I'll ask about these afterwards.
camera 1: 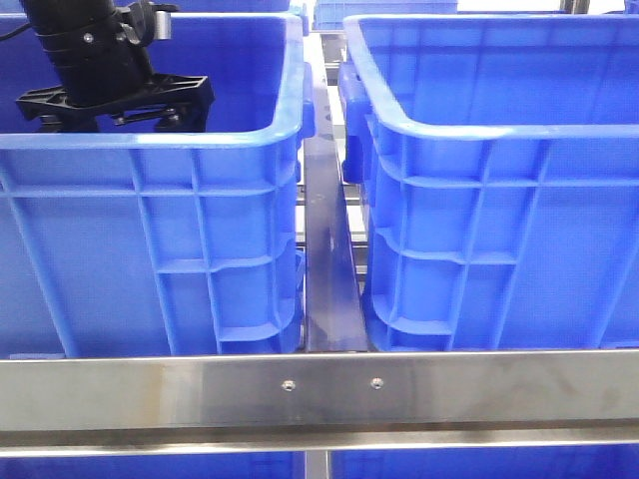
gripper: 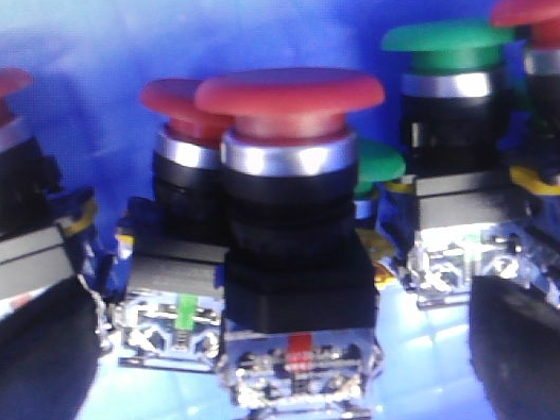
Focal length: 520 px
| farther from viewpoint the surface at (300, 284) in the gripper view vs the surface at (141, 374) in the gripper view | surface at (141, 374) in the gripper view |
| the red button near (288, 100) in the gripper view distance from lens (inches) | 3.9 |
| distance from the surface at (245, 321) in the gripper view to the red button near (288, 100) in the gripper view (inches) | 1.9 |
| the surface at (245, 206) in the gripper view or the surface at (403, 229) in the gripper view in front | surface at (245, 206) in the gripper view |
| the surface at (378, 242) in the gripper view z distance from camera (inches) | 5.2 |
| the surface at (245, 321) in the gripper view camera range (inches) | 4.5 |
